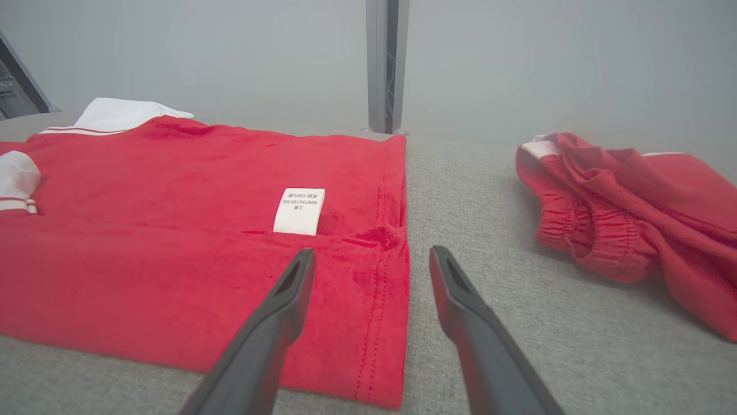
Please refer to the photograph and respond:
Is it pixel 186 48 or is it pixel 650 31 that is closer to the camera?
pixel 650 31

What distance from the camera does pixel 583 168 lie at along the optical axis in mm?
160

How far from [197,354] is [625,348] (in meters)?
0.20

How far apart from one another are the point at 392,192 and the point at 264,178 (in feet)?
0.35

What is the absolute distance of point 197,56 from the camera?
594 mm

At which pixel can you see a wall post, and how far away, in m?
(386,64), 0.538 m

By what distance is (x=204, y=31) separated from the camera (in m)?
0.56

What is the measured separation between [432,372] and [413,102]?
1.801 feet

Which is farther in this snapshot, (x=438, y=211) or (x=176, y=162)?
(x=176, y=162)

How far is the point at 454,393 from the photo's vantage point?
11.8 centimetres

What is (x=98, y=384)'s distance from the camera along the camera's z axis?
0.395 ft

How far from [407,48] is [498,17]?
151 millimetres

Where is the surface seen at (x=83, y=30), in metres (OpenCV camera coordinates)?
(-0.650, -0.454, 0.609)

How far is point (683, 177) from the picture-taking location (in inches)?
7.36

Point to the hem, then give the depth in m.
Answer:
(392, 300), 0.137 m

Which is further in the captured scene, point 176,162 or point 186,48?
point 186,48

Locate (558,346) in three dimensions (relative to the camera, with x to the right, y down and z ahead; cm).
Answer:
(9.0, 5.5, 13.2)

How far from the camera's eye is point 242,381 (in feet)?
0.19

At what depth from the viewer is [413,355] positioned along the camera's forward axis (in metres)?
0.13
